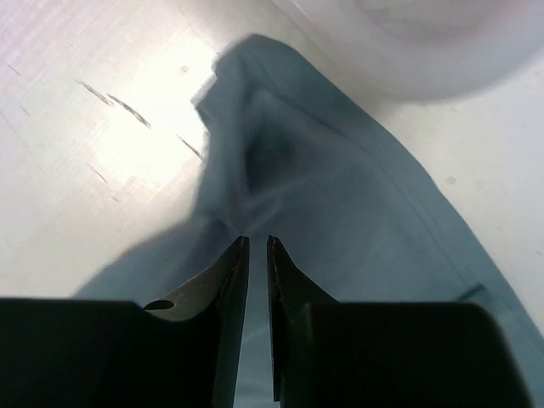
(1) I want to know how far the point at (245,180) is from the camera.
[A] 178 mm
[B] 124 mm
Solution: [A]
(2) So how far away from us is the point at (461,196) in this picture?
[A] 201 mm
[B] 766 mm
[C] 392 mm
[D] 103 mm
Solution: [A]
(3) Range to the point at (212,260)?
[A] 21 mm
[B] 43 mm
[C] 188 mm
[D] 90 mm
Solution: [C]
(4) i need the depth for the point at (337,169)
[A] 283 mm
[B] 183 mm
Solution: [B]
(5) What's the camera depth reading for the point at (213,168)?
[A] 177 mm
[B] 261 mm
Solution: [A]
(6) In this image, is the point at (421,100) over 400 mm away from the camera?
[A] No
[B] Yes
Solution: [A]
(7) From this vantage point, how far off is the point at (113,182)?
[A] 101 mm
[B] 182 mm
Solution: [B]
